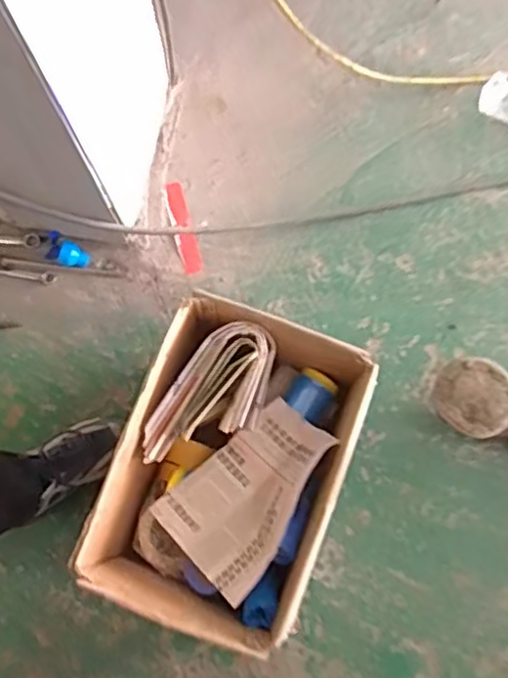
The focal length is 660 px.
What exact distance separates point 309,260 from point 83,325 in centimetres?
44.9

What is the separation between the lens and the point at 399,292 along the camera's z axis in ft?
4.107

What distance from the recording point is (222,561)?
922 mm

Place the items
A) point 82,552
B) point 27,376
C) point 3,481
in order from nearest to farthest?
point 82,552, point 3,481, point 27,376

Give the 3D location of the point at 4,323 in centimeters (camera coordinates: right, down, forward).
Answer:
(-47.3, -2.8, 125.4)

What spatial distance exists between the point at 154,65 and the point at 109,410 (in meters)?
0.661

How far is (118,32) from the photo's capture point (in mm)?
1170

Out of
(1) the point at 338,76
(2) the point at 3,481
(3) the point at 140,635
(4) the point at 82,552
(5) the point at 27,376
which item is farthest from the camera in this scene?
(1) the point at 338,76

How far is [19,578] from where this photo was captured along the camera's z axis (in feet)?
3.708

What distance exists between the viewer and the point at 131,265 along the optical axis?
1258 mm

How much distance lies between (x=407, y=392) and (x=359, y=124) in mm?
545

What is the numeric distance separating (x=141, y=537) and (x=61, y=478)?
176 mm

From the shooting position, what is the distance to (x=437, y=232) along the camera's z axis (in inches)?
50.14

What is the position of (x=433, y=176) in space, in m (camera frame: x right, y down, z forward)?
(0.352, -0.318, 1.302)

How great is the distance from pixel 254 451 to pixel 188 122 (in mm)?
709

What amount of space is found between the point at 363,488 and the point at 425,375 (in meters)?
0.238

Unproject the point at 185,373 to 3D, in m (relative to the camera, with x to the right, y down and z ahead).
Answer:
(-0.096, 0.049, 0.917)

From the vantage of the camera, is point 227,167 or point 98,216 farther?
point 227,167

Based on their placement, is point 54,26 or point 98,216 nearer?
point 54,26

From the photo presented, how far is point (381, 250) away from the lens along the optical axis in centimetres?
126.3

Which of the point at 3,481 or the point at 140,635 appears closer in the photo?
the point at 3,481

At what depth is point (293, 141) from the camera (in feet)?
4.430

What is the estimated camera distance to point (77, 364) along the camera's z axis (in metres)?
1.223
